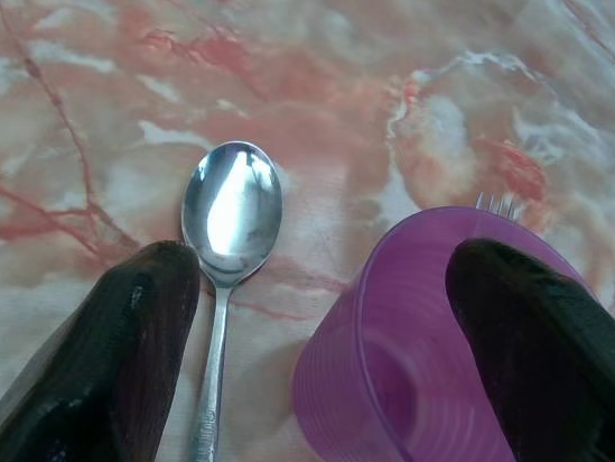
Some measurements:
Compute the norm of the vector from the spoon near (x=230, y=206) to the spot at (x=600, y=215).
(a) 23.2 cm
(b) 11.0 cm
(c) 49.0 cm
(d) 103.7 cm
(a)
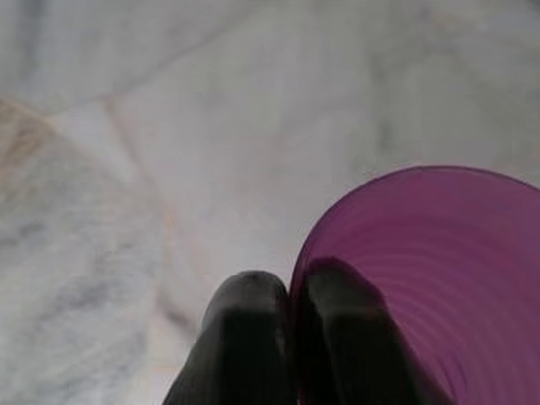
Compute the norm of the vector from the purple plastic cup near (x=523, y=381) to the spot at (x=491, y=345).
1.0 cm
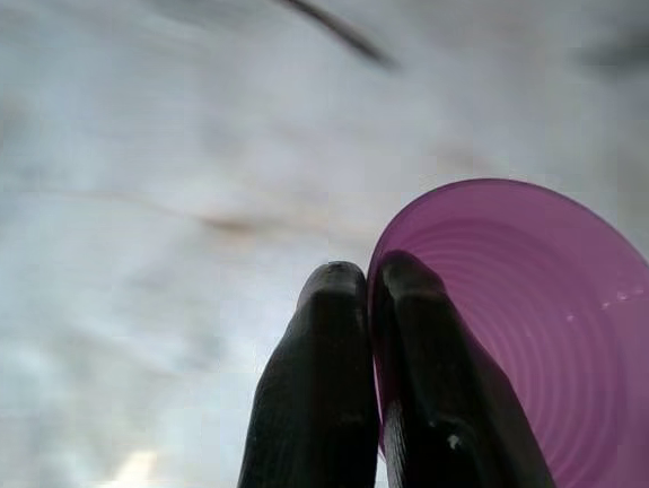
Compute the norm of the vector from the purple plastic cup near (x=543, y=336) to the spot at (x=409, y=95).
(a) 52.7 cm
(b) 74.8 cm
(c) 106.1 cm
(b)
